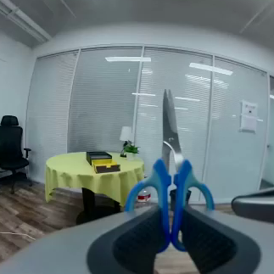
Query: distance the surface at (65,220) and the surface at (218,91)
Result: 267.7 cm.
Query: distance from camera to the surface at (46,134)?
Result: 211.4 cm.
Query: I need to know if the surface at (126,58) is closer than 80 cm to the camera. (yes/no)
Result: No.
